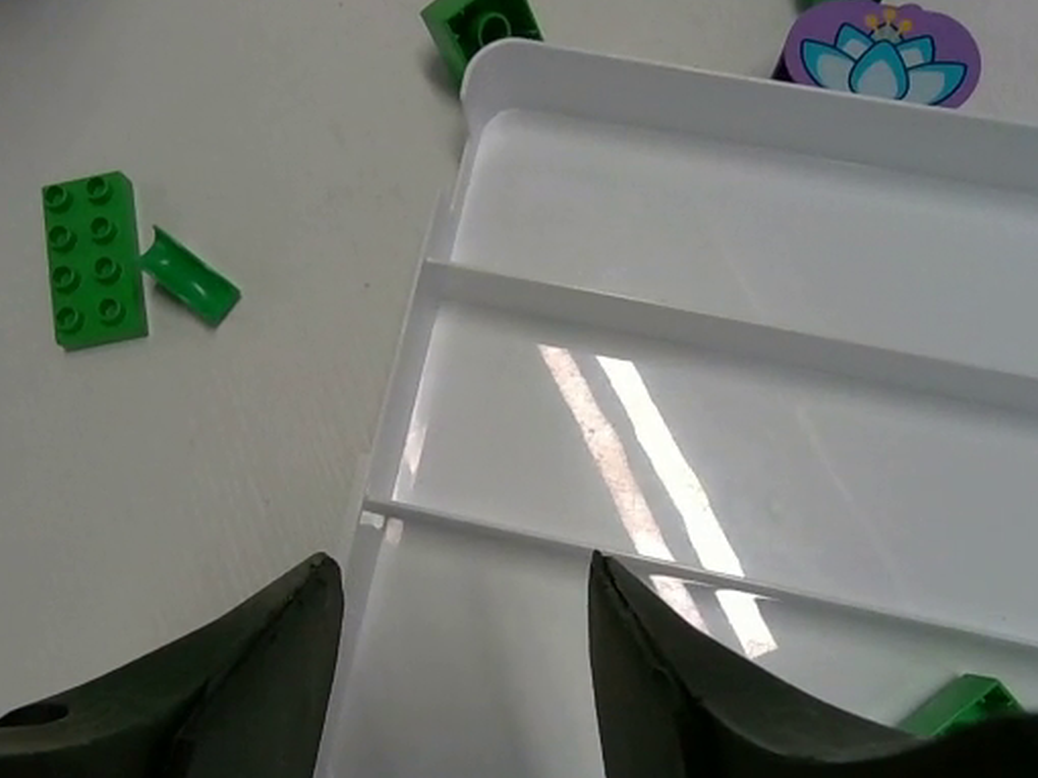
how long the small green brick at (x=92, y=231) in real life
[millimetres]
~64mm.
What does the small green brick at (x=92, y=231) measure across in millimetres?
~31mm.
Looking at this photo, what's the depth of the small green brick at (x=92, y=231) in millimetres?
~295mm.
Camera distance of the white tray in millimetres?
~274mm.
